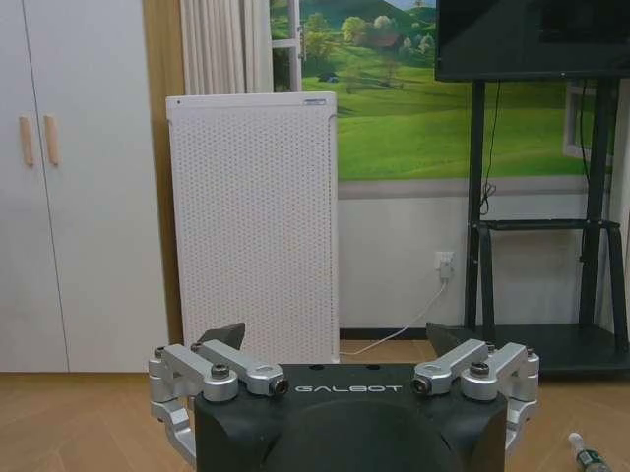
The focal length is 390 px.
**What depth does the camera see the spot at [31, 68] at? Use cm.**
The camera is 133.3 cm from the spot at [31, 68].

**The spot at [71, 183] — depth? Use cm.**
Around 138.8 cm.

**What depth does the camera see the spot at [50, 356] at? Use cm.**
It's 149.0 cm away.

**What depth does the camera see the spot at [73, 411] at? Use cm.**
It's 135.6 cm away.

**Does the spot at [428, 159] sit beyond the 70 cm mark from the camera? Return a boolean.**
True

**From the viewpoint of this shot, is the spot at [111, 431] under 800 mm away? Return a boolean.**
False

